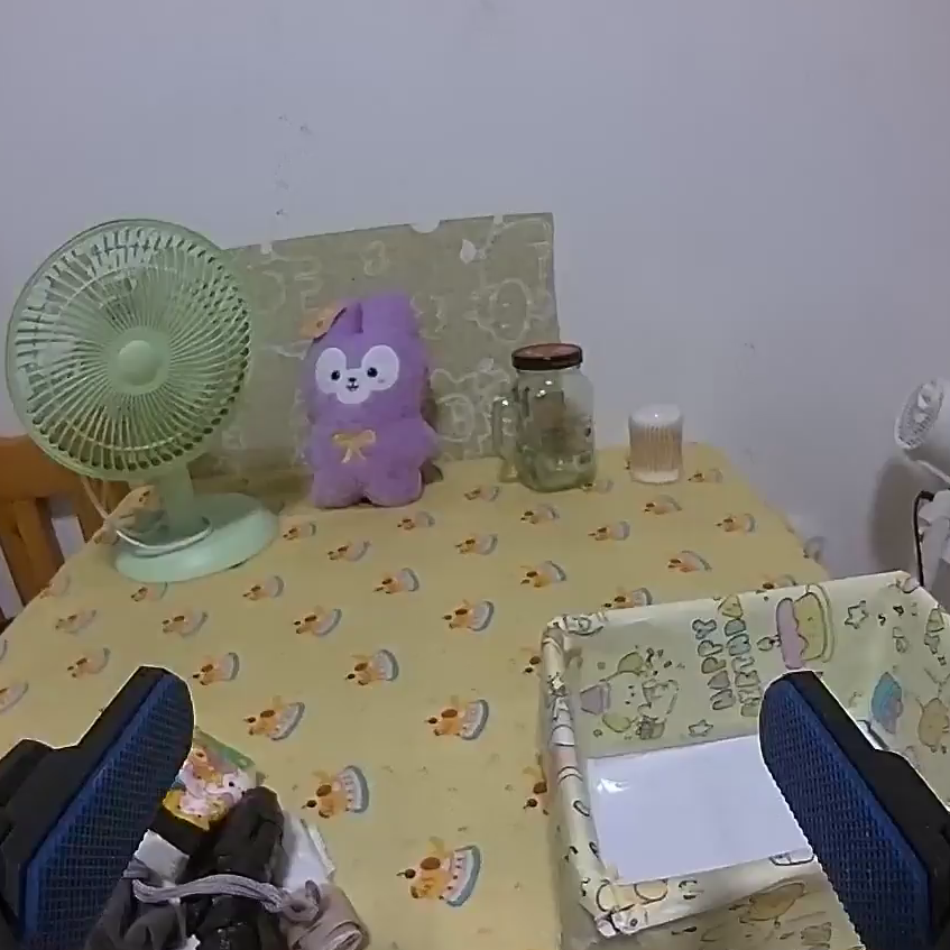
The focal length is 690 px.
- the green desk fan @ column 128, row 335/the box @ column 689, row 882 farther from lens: the green desk fan
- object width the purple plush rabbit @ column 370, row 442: 0.126 metres
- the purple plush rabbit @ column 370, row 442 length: 0.223 metres
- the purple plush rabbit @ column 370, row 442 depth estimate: 0.694 metres
